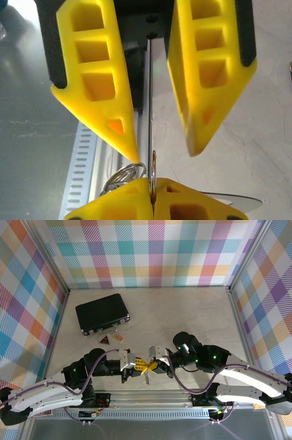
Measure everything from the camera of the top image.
Estimate the camera's range to the spot at [246, 195].
A) 59.8 cm
B) 33.6 cm
C) 106.5 cm
D) 18.9 cm
B
Estimate how far from the lens the spot at [217, 190] is.
A) 363.8 cm
B) 165.6 cm
C) 34.3 cm
D) 75.3 cm
C
Which sits further from the lens, the spot at [119, 17] or the spot at [157, 151]?
A) the spot at [119, 17]
B) the spot at [157, 151]
B
Which is the more faraway one, the spot at [286, 20] or the spot at [273, 126]?
A) the spot at [273, 126]
B) the spot at [286, 20]
B
Need depth of the spot at [191, 5] from the camera.
A) 8.4 cm
B) 12.0 cm
A
